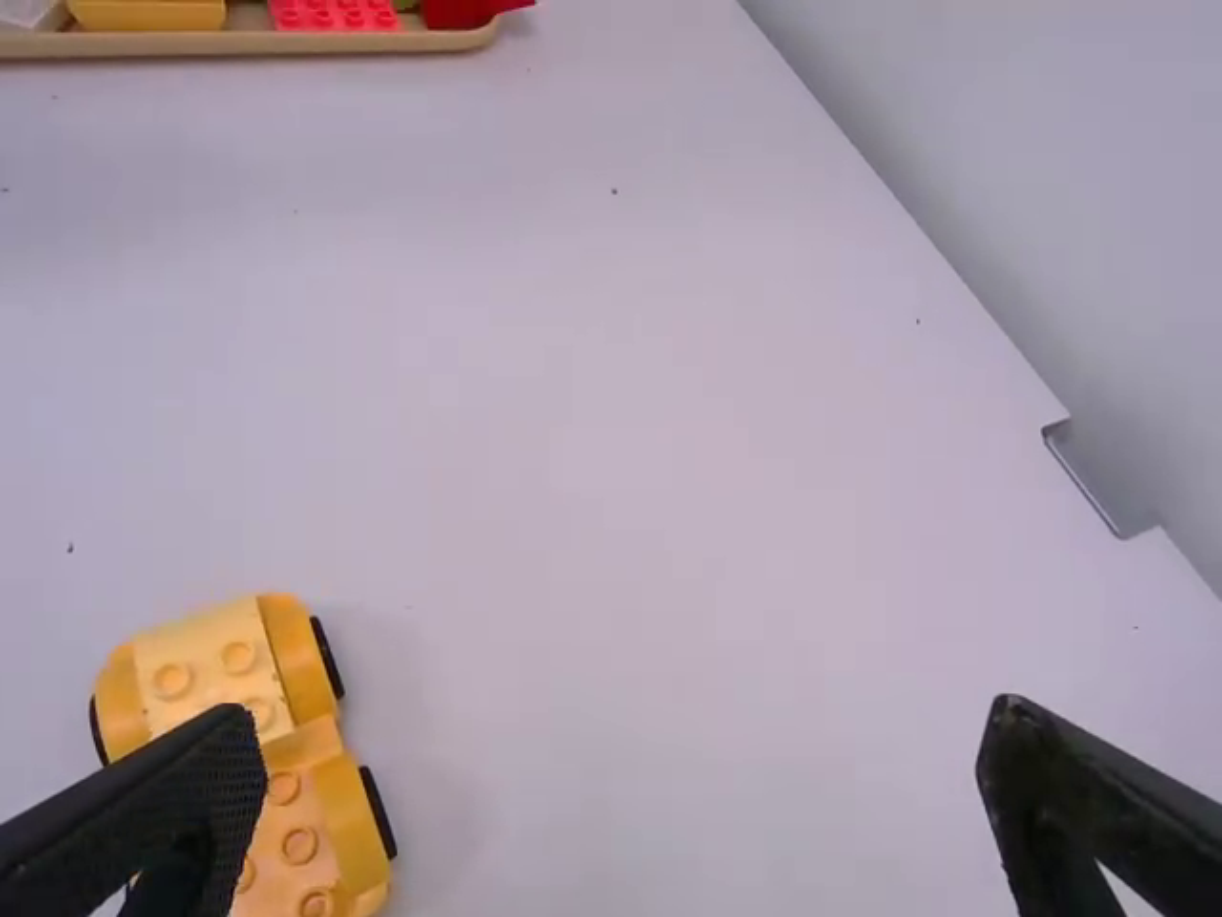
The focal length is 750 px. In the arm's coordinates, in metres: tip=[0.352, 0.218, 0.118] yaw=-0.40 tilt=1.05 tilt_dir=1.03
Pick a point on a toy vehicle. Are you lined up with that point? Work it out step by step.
Toy vehicle: pixel (296, 784)
Going straight down, the gripper lands at: (494, 863)
Gap right in the image ≈ -0.056 m
Gap up in the image ≈ 0.015 m
Image right, in the arm's axes = (cos(yaw), sin(yaw)) = (cos(-0.40), sin(-0.40)) = (0.921, -0.389)
Image up, in the arm's axes = (-sin(yaw), cos(yaw)) = (0.389, 0.921)
Move = gap right × image right + gap up × image up = -0.056 × (0.921, -0.389) + 0.015 × (0.389, 0.921) = (-0.046, 0.036) m
New position = tip + move = (0.352, 0.218) + (-0.046, 0.036) = (0.306, 0.254) m
Length of the move = √((-0.046)² + 0.036²) = 0.058 m
Lined up (within 0.02 m)? 0.058 ≥ 0.02, so no
